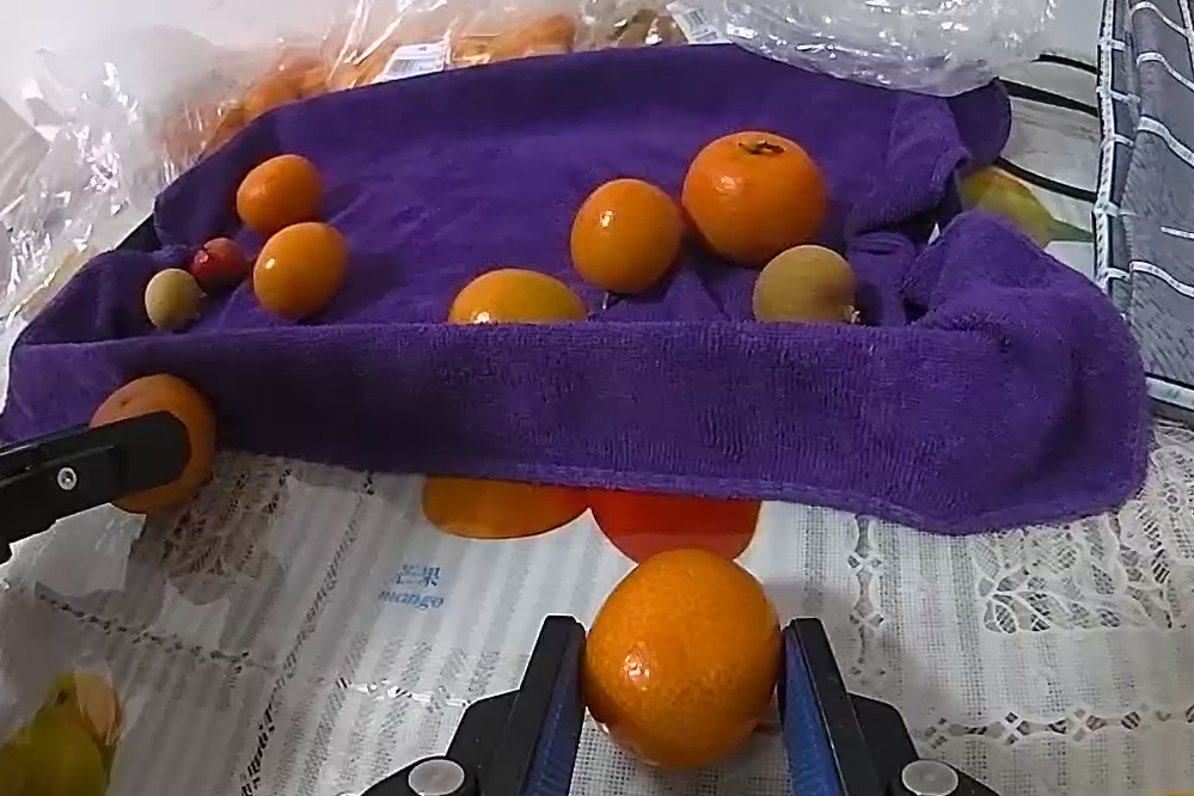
Taking x as the pixel column, increasing rightward, which object would argmax over x return: the oval orange fruit at [299, 265] or the large orange at [684, 643]?

The large orange.

If the camera image were flipped horizontally, on which side of the oval orange fruit at [299, 265] would the large orange at [684, 643] appear, left or right?

Left.

